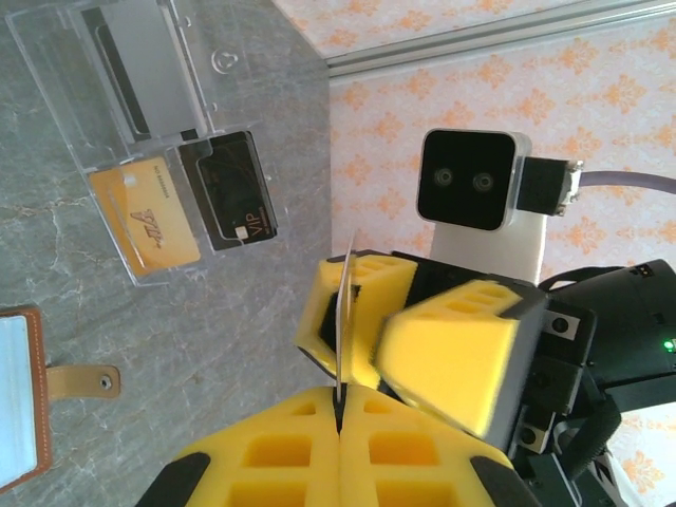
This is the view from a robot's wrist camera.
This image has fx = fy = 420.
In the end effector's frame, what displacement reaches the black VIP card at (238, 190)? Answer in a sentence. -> In the gripper's own frame, the offset from the fingertips to the black VIP card at (238, 190) is 3.2 inches to the left, 1.1 inches down and 10.1 inches forward.
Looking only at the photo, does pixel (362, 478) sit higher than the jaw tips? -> No.
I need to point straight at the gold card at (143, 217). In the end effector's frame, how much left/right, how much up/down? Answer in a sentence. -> To center the gold card at (143, 217) on the tool axis, the gripper moves 5.9 inches to the left and 1.6 inches down.
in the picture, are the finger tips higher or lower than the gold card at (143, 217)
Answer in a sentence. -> The finger tips are lower in the picture.
